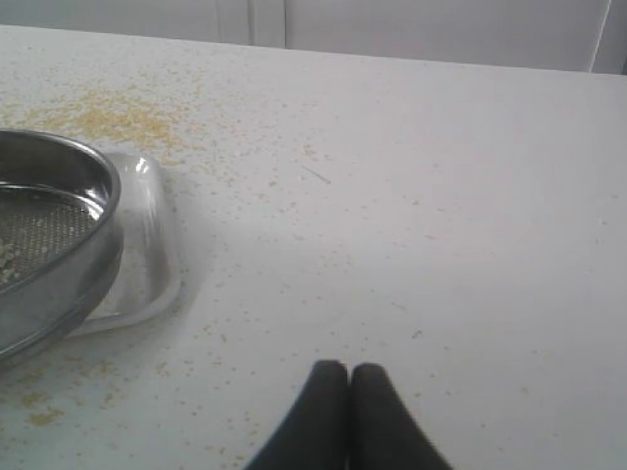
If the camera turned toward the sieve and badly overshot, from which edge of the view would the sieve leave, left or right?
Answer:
Right
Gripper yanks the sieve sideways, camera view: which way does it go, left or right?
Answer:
Right
